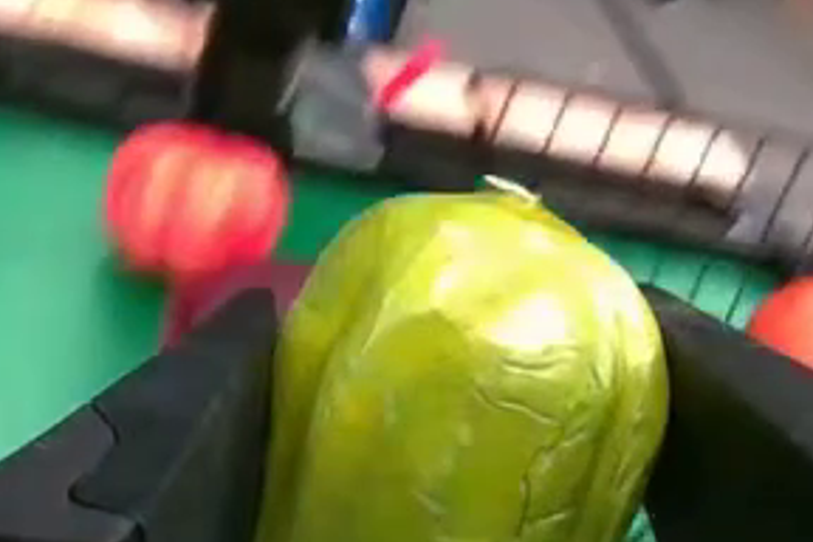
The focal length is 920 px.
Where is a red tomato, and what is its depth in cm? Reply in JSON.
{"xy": [199, 184], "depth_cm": 39.2}
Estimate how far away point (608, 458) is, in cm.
8.2
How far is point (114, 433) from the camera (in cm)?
7.0
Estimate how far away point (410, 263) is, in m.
0.085
